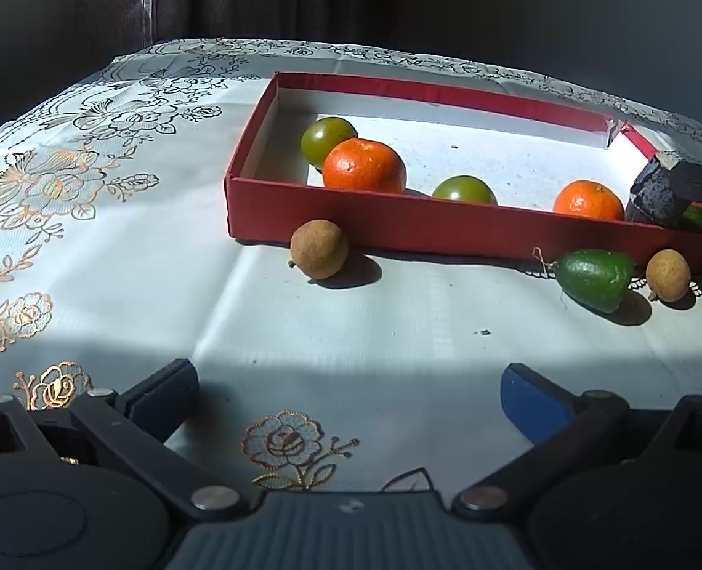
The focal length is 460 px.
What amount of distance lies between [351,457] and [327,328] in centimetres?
5.8

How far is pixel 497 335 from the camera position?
0.612ft

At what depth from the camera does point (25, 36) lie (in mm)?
524

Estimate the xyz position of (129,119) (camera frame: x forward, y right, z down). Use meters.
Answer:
(0.327, -0.182, -0.134)

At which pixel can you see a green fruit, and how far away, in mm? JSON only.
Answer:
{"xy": [594, 278], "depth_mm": 194}

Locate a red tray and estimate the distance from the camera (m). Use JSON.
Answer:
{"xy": [462, 235], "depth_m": 0.210}

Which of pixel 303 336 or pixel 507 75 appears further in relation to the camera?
pixel 507 75

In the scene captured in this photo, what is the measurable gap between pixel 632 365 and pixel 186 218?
23.1 centimetres

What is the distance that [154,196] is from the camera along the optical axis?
243 mm

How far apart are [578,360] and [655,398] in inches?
1.60

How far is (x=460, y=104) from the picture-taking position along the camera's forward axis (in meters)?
0.35

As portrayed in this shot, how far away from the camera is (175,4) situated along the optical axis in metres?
0.58

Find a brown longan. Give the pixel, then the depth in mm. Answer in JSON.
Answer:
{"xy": [318, 249], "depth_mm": 190}

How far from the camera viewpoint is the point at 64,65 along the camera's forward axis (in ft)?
2.00

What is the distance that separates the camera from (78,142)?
0.950 ft

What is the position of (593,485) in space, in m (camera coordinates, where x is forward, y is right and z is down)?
(0.059, 0.037, 0.032)

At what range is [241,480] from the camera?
12.6 cm

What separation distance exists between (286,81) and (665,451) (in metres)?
0.35

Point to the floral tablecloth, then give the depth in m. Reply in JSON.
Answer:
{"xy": [55, 235], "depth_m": 0.205}

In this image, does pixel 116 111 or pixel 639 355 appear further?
pixel 116 111

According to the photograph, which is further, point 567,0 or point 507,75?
point 567,0
